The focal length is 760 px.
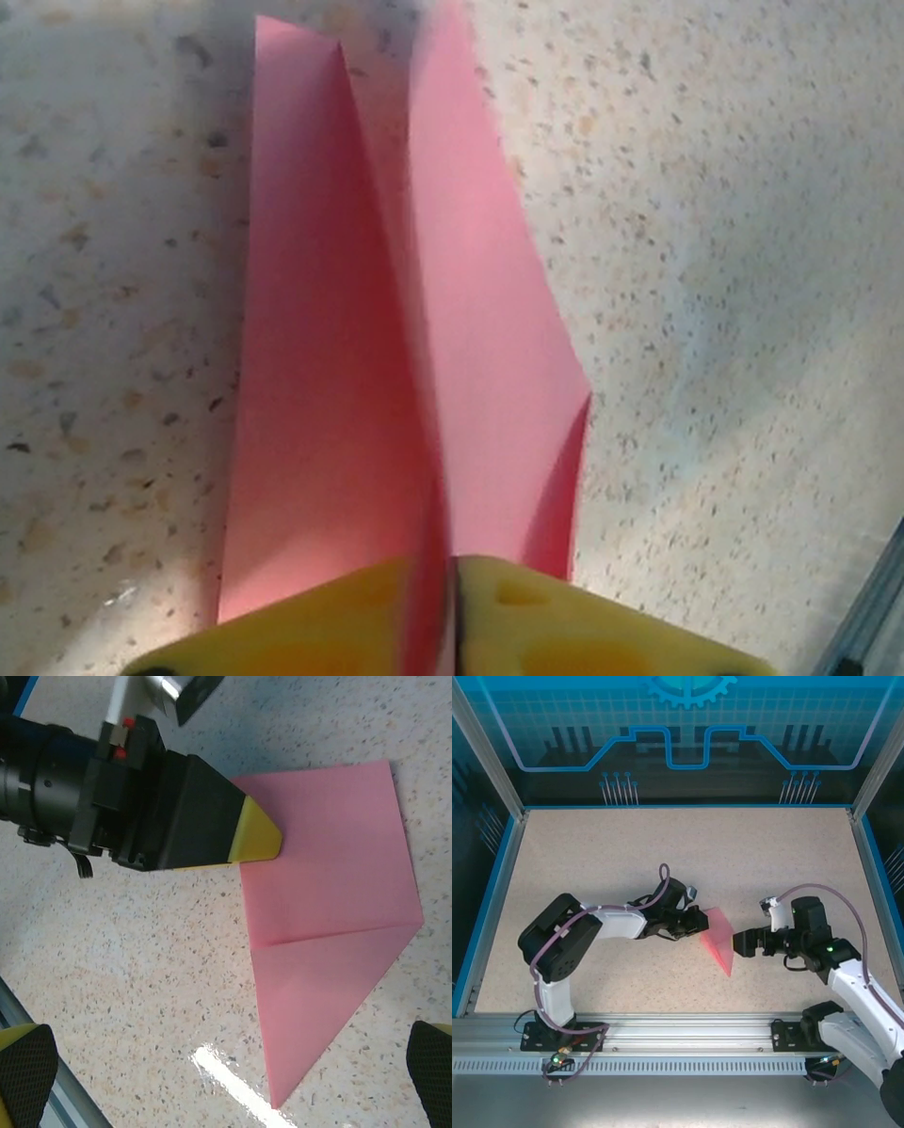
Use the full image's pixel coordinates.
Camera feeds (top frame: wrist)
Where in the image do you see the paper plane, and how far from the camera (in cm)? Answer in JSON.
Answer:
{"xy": [395, 356], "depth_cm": 12.1}

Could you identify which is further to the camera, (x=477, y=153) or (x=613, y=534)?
(x=613, y=534)

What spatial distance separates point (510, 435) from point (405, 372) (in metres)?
0.037

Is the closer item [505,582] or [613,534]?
[505,582]

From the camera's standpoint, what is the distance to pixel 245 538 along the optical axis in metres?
0.105

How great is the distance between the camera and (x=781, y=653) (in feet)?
1.082

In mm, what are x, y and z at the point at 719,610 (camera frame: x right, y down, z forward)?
(92, 94, 262)

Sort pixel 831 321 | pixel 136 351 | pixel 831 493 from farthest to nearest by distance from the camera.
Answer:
pixel 831 493, pixel 831 321, pixel 136 351

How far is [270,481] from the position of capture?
106 mm

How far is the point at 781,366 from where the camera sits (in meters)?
0.269

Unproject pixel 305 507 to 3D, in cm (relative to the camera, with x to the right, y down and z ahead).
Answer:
(-2.2, 2.5, 11.2)

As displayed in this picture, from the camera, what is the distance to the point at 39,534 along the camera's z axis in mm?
85

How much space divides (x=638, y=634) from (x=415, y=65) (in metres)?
0.086

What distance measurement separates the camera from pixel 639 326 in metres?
0.185

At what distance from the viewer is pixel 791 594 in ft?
1.075

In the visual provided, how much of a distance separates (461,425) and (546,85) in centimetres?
6.6

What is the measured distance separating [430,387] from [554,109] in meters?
0.060

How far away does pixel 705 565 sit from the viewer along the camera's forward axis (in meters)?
0.245
